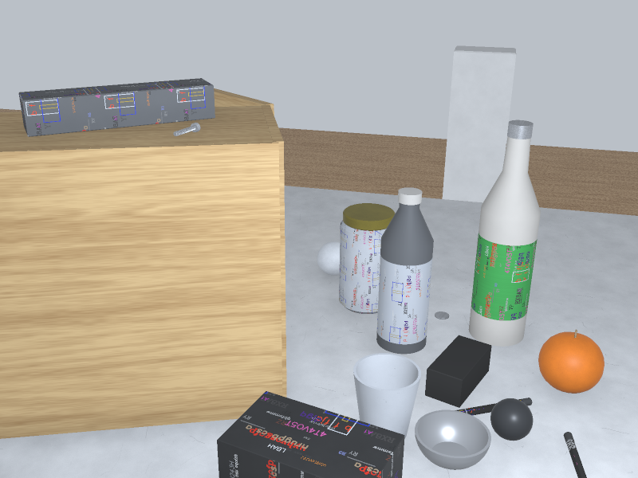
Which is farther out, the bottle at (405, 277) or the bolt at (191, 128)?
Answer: bottle
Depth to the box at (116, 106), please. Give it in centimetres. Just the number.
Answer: 75.9
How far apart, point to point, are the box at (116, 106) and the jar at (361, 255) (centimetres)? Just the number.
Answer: 41.7
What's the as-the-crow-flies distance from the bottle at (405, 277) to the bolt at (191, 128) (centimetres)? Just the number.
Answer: 34.2
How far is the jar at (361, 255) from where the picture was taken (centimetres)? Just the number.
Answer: 103.0
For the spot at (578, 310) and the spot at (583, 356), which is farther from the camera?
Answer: spot at (578, 310)
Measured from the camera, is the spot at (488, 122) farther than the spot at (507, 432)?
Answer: yes
